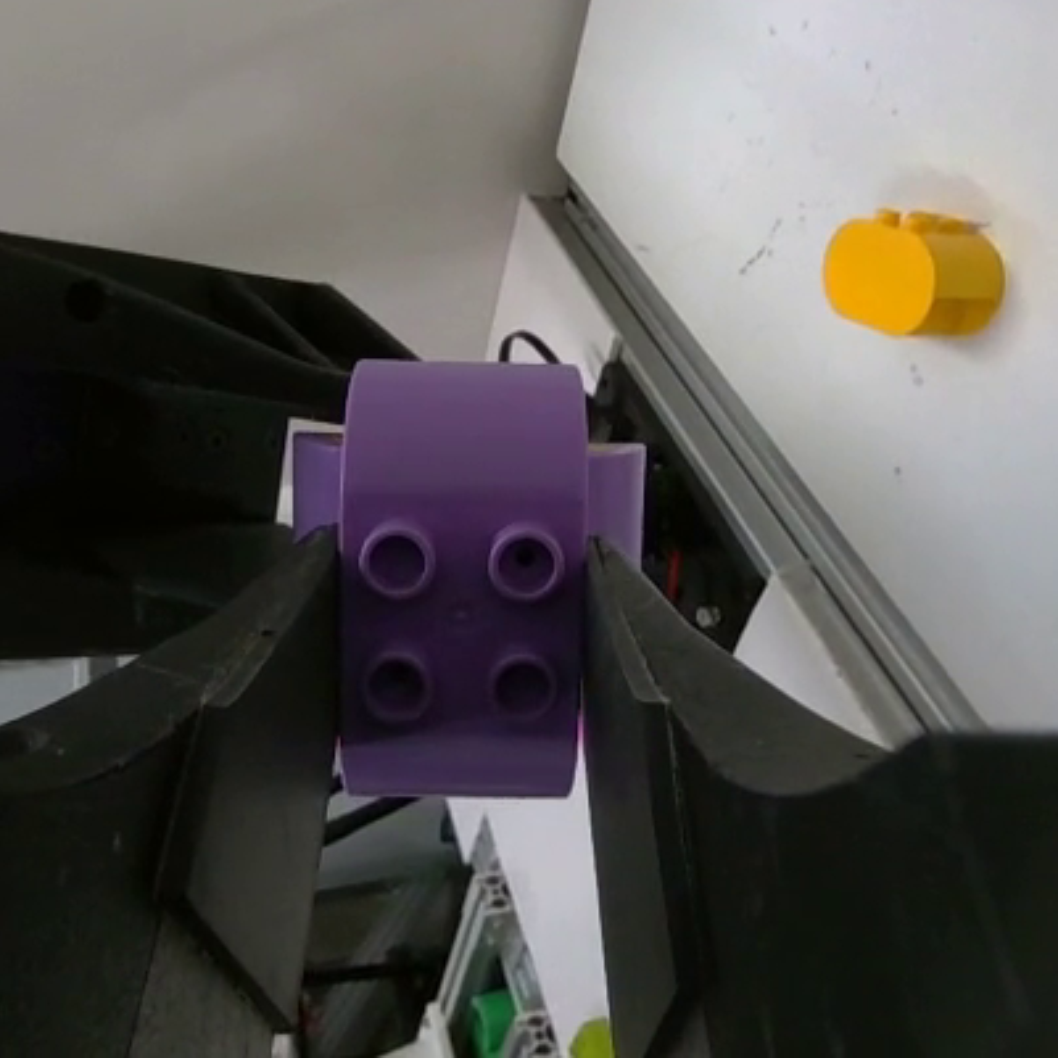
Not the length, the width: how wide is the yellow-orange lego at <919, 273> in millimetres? 45
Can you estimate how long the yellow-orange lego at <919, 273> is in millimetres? 65
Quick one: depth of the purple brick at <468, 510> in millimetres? 128
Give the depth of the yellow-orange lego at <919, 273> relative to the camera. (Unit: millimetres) 361
